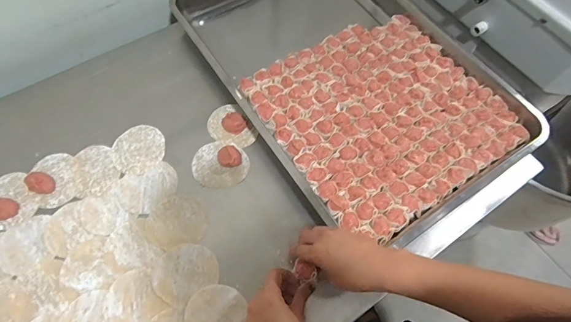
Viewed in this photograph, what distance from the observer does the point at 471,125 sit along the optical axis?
1.896 feet

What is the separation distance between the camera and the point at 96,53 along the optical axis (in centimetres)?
66.9

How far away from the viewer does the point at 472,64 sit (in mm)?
622

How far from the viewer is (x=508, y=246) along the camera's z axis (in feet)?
4.248

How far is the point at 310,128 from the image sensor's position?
56.7 cm

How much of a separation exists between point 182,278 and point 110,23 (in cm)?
48.4

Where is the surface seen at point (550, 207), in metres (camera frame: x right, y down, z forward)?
(0.615, 0.108, 0.832)

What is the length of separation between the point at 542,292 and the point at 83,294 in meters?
0.523

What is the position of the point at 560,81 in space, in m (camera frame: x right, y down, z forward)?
(0.536, -0.155, 0.698)

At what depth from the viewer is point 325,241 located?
0.421 meters

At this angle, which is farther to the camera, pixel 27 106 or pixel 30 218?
pixel 27 106

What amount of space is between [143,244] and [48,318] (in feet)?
0.465

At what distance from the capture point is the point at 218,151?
57.5cm

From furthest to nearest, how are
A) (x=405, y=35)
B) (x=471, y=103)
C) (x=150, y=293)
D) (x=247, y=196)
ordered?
1. (x=405, y=35)
2. (x=471, y=103)
3. (x=247, y=196)
4. (x=150, y=293)

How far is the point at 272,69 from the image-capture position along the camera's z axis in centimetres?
61.8

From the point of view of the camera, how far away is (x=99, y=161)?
558mm

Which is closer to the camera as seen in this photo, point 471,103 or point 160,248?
point 160,248

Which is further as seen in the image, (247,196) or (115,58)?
(115,58)

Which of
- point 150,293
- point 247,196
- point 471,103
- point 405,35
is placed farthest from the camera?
point 405,35

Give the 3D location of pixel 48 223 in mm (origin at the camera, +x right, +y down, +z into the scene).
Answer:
(-338, 90, 510)

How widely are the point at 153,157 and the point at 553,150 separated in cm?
123.8

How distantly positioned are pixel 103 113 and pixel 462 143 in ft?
1.928

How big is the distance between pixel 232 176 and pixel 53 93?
35.2cm
